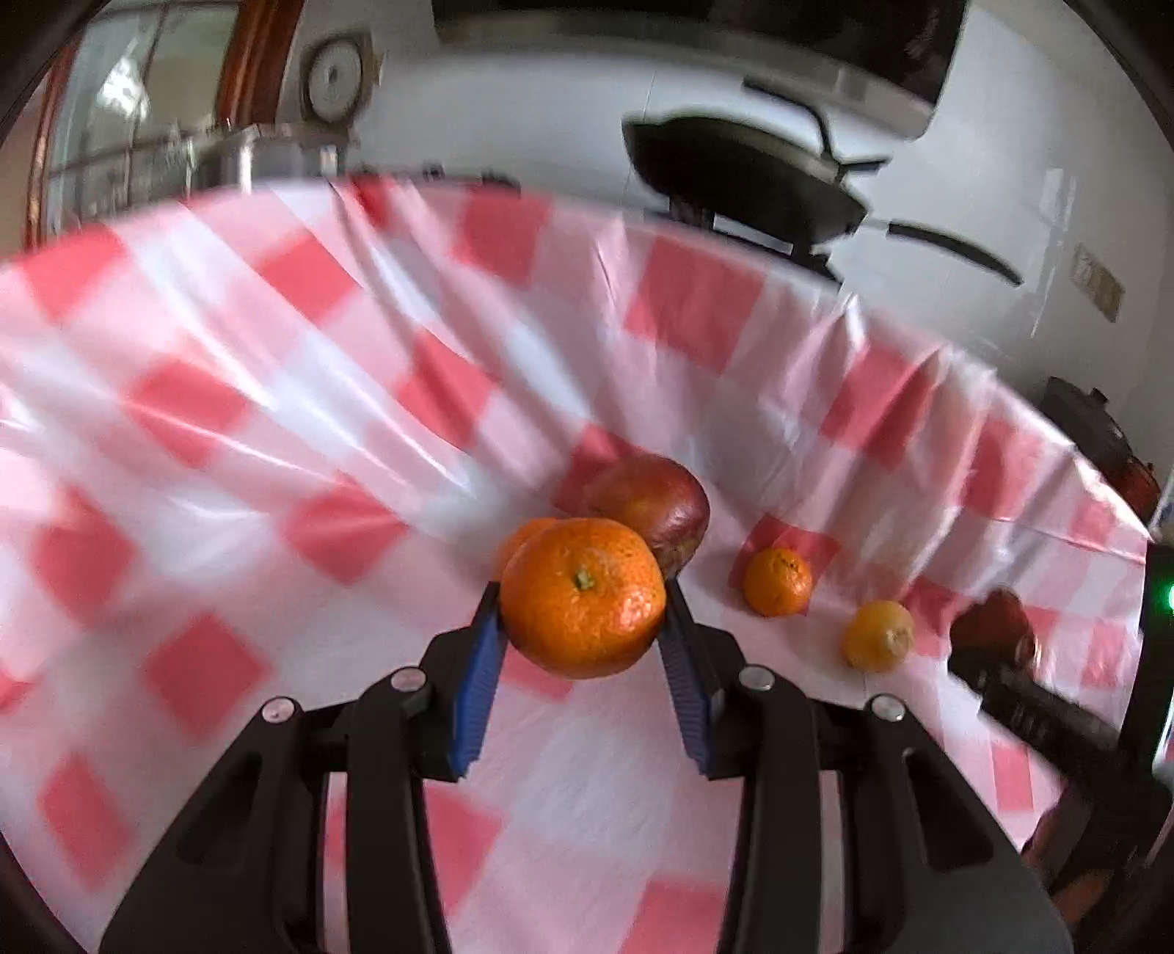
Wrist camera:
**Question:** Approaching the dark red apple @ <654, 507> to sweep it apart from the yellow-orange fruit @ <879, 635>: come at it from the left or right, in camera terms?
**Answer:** Right

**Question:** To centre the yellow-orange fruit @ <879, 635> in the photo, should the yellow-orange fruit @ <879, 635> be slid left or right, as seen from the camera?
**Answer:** Left

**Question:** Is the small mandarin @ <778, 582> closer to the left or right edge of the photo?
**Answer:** Right

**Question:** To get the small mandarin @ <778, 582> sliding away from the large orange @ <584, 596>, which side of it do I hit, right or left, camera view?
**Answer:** Left

